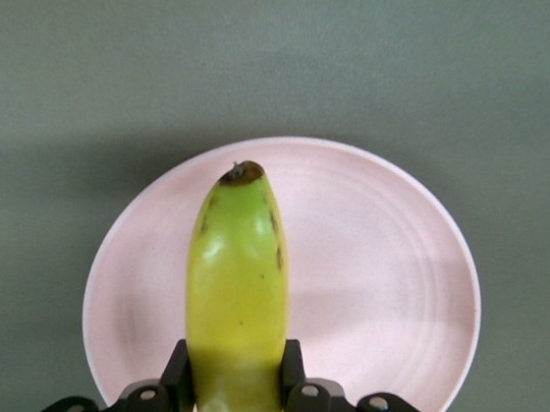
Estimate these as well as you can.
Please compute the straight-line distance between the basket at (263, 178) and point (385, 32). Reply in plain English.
I can't find the basket in this picture.
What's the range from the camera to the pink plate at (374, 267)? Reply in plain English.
0.208 m or so.
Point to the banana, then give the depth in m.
(236, 277), 0.124 m
